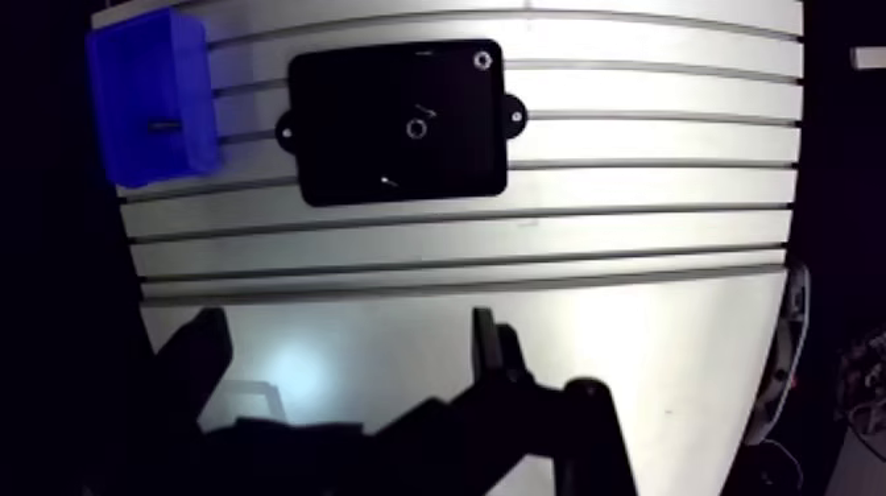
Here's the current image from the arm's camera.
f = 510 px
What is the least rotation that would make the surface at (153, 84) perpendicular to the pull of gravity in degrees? around 5 degrees
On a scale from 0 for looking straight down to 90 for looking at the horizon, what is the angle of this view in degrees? around 18 degrees
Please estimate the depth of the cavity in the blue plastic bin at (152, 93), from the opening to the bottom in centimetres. around 7.2cm
